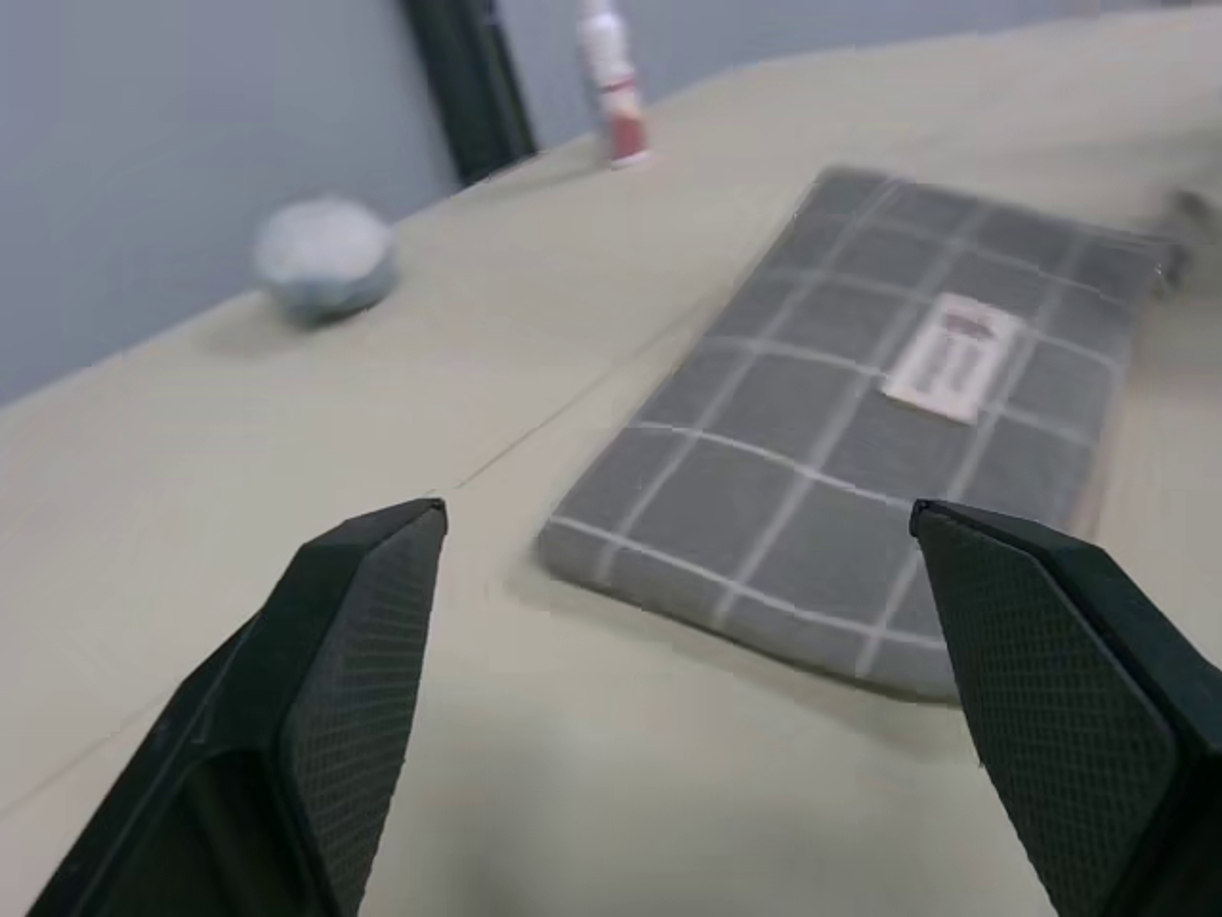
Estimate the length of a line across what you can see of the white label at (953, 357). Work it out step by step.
True span ≈ 2.5 cm
Opposite edges: (915, 338), (993, 378)
Span in the image = sqrt((993 - 915)^2 + (378 - 338)^2) = 88 px
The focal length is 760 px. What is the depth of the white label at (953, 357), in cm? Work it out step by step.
Depth = focal length * true span / span in the image = 760 * 2.5 / 88 = 21.6 cm
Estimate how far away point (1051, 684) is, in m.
0.071
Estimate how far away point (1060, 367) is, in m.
0.218
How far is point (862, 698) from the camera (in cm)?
15.5
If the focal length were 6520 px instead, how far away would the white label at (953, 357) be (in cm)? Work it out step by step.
Depth = focal length * true span / span in the image = 6520 * 2.5 / 88 = 185.2 cm
